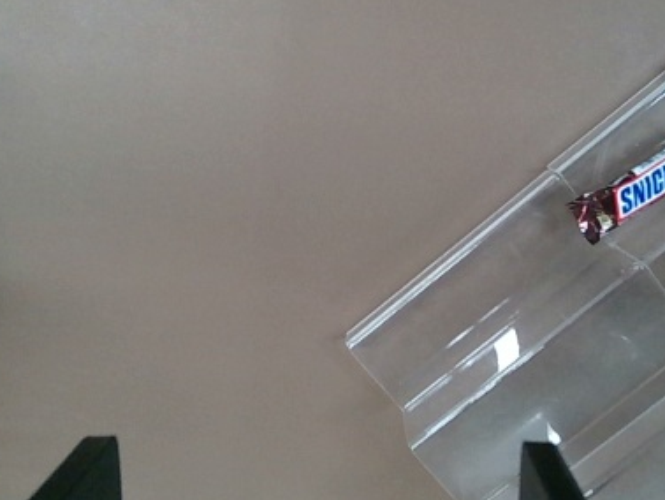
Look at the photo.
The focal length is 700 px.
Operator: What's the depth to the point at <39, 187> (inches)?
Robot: Roughly 24.3 inches.
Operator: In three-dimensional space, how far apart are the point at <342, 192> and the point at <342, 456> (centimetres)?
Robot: 23.9 centimetres
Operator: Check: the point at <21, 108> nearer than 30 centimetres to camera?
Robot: Nope.
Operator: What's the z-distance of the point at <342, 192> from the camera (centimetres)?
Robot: The depth is 59.8 centimetres.
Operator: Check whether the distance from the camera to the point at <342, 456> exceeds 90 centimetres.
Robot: Nope.
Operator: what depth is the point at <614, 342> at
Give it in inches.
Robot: The point at <614, 342> sits about 23.8 inches away.
